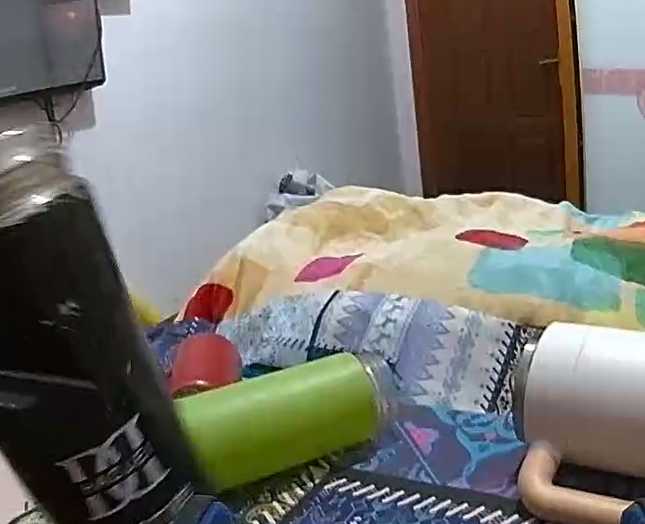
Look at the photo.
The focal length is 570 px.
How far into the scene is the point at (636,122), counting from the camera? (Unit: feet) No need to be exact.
6
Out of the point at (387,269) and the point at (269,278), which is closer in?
point at (387,269)
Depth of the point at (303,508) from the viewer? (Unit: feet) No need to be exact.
1
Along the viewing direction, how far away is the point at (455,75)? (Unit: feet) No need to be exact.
9
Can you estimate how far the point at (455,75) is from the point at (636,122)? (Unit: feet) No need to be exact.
4
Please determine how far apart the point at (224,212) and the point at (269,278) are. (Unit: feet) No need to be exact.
4
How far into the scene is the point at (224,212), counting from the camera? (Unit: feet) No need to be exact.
6
